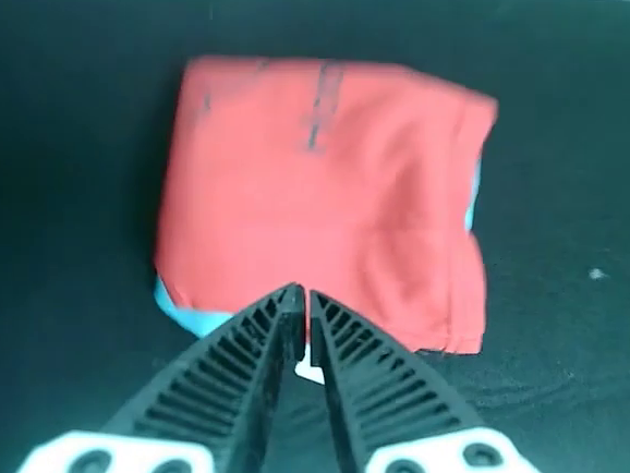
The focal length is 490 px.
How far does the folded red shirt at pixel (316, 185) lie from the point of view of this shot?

24.8 cm

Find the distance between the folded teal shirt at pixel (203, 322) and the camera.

23.2 cm

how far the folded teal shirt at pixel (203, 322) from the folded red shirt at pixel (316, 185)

8.5 cm

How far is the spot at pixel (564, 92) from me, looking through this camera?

34.2 cm

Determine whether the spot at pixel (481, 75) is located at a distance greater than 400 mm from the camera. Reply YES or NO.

NO

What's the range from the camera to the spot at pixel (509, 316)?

30.8 cm

